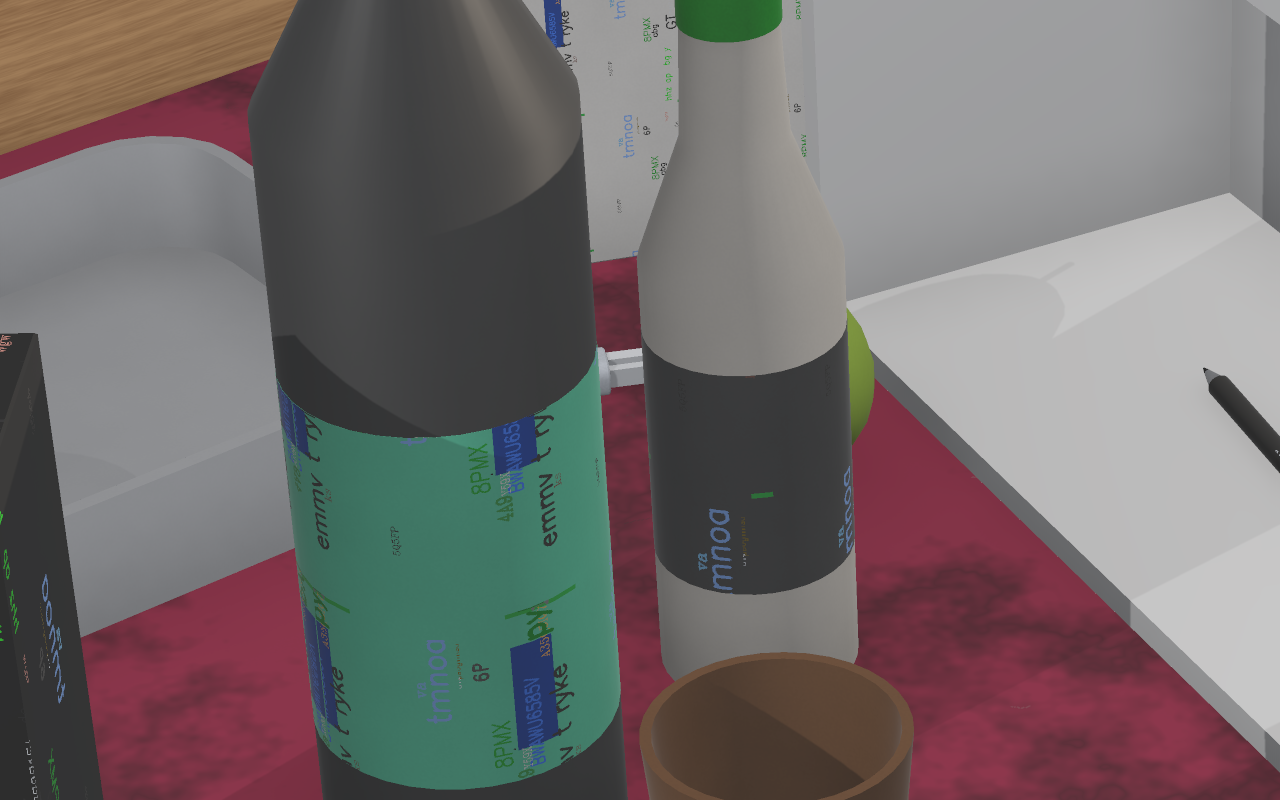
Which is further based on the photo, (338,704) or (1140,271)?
(1140,271)

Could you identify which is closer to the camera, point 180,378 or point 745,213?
point 745,213

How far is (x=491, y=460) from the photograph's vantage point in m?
1.230

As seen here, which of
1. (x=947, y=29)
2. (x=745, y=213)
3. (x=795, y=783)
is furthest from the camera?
(x=947, y=29)

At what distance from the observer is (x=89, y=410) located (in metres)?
1.540

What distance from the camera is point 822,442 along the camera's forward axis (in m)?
1.340

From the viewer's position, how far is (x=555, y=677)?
1.275m

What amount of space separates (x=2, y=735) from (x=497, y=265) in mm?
178

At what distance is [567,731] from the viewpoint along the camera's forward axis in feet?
4.220

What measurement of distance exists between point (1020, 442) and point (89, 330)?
1.085 ft

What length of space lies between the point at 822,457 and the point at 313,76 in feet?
0.750

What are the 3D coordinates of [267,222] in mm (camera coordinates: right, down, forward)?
(-98, -47, 1218)

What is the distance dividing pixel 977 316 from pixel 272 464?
0.254m

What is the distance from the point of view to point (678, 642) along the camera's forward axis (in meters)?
1.381

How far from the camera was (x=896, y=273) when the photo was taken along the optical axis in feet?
5.134

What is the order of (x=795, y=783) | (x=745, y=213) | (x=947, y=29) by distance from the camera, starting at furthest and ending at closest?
(x=947, y=29), (x=745, y=213), (x=795, y=783)

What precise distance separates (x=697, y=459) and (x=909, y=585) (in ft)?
0.394

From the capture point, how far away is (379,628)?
1.259 meters

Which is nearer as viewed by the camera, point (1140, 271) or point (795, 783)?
point (795, 783)

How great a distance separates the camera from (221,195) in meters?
1.608

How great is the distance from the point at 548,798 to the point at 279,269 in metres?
0.177

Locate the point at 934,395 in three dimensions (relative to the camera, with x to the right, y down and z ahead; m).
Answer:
(0.096, -0.001, 1.506)

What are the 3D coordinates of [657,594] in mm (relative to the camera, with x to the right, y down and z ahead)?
(5, 60, 1432)
